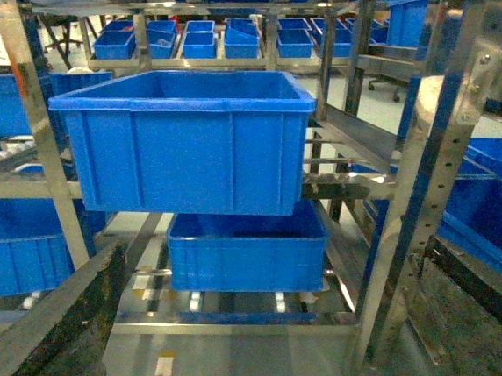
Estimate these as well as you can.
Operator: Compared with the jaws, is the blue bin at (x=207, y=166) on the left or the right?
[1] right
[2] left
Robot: [2] left
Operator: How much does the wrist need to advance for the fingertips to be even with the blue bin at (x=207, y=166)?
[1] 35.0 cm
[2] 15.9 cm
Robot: [1] 35.0 cm
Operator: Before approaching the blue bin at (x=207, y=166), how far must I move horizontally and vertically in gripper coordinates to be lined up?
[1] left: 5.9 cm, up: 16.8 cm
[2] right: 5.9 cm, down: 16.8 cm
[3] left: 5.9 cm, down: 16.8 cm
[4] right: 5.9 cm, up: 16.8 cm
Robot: [3] left: 5.9 cm, down: 16.8 cm
